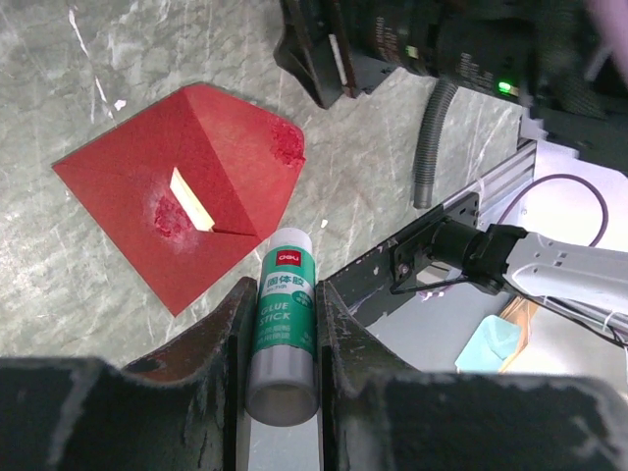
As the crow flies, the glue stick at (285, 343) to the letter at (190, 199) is 27.2 cm.
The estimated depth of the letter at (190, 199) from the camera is 35.9 cm.
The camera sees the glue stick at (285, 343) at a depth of 11.2 cm.
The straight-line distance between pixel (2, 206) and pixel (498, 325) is 89.7 cm.
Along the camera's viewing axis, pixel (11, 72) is 25.6 cm out.
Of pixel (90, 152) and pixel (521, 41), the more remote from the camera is pixel (90, 152).
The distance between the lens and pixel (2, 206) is 27.5 cm.
